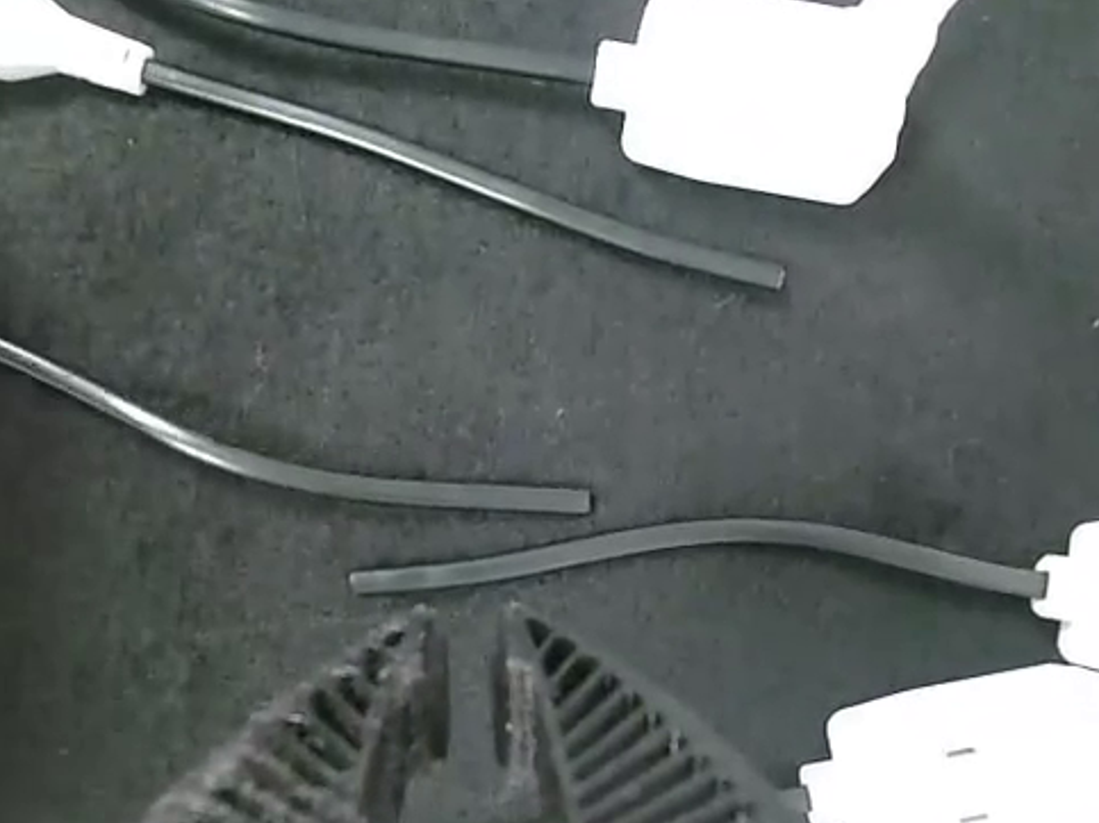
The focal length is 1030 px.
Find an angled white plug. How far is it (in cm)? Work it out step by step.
Position in the image: (747, 89)
Opposite edges: (592, 89), (911, 89)
Size in the image = 911 - 592 = 319 px
Real size ≈ 5.8 cm
Depth = focal length × real size / size in the image = 1030 × 5.8 / 319 = 18.7 cm
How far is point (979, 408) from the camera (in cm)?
19.9
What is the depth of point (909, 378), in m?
0.200
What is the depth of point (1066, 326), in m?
0.200
